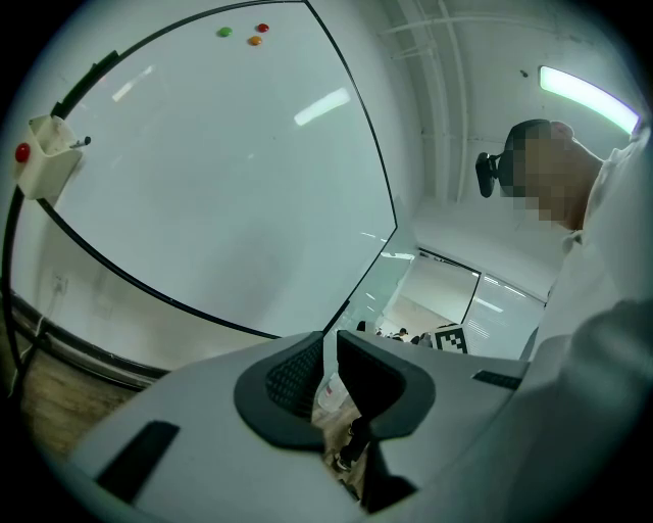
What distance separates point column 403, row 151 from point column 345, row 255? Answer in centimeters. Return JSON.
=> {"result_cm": 156.7}
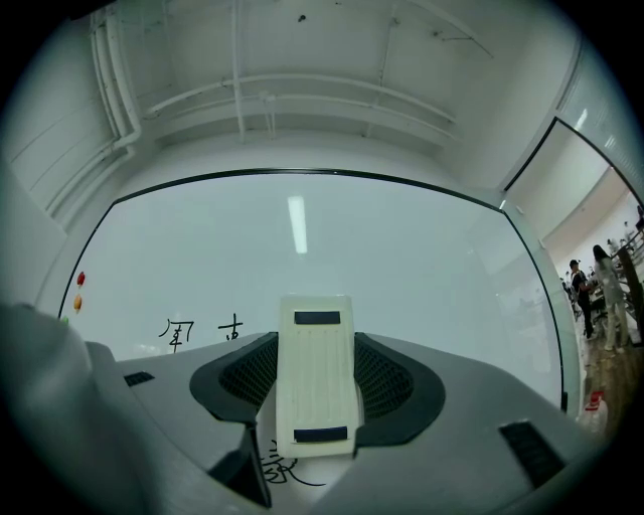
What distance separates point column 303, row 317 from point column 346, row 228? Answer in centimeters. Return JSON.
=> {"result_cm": 11.6}
